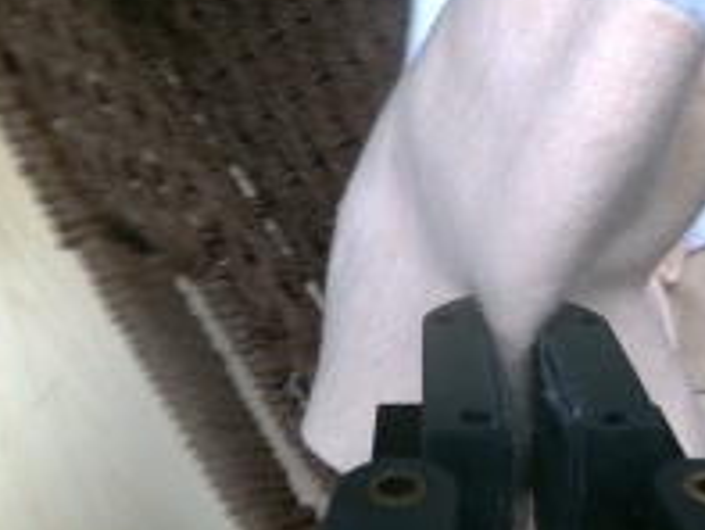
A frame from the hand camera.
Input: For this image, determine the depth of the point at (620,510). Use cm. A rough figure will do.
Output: Roughly 7 cm
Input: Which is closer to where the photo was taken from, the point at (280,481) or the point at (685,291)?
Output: The point at (280,481)
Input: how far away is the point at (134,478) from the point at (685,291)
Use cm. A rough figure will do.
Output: Roughly 20 cm
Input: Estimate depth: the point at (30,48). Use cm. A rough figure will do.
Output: Roughly 21 cm
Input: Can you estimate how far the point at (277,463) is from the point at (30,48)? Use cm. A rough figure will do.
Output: Roughly 12 cm
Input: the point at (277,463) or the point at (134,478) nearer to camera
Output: The point at (277,463)
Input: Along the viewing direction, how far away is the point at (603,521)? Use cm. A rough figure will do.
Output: Roughly 7 cm
